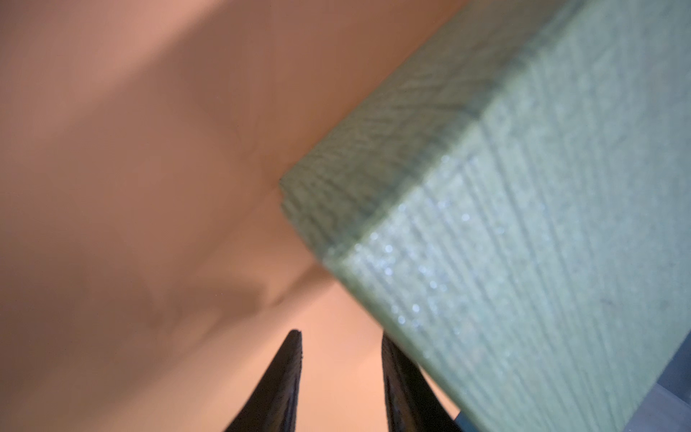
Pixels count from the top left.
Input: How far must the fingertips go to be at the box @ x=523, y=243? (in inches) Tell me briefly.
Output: Estimated at 2.9 inches.
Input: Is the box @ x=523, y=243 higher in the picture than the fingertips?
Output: Yes.
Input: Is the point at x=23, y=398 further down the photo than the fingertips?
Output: Yes.
